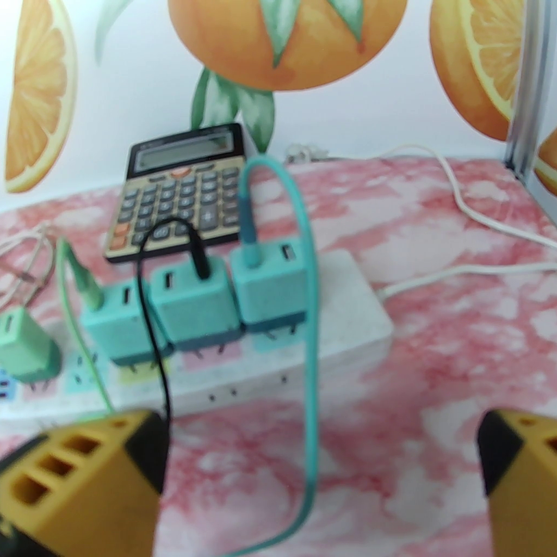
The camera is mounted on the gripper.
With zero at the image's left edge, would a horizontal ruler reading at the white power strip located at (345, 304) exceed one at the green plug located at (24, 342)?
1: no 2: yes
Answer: 2
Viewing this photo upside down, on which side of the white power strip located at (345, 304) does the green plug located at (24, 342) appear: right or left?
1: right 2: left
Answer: 1
